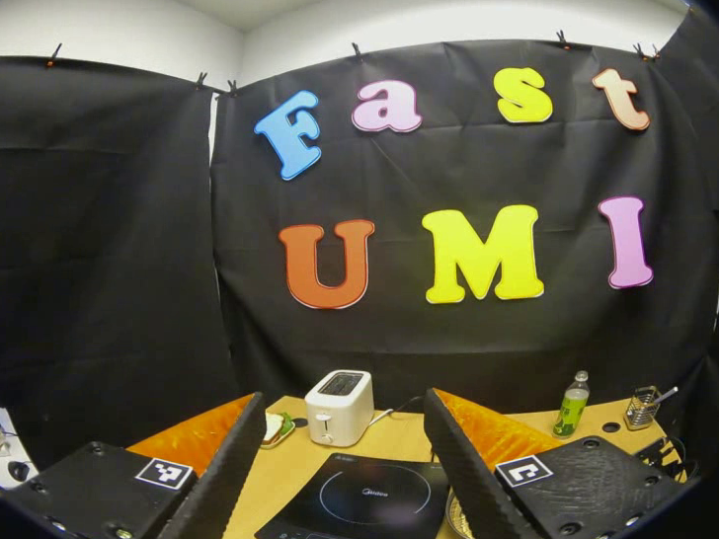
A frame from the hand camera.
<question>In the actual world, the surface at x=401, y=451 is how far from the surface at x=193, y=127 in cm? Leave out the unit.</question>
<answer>139.8</answer>
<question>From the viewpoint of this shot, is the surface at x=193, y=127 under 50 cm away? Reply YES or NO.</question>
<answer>NO.</answer>
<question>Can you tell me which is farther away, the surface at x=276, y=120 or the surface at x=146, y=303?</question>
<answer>surface at x=276, y=120</answer>
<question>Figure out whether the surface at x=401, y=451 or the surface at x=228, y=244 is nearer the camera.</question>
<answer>surface at x=401, y=451</answer>
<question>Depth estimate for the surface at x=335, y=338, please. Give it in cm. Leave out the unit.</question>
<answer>102.2</answer>
